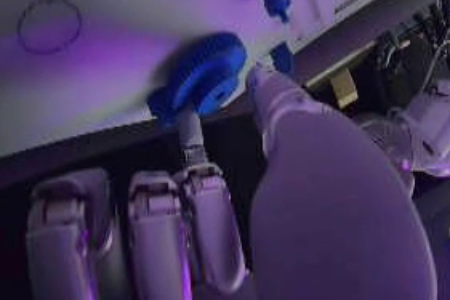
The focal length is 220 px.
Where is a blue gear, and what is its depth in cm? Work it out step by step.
Pixel: (204, 77)
Edge pixels: (162, 123), (239, 38)
Apparent span = √((239 - 162)² + (123 - 38)²) = 115 px
True span ≈ 7.1 cm
Distance from the camera = focal length · true span / apparent span = 220 · 7.1 / 115 = 13.6 cm
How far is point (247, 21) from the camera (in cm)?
13.2
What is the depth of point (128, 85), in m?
0.117
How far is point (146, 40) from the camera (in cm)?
9.3
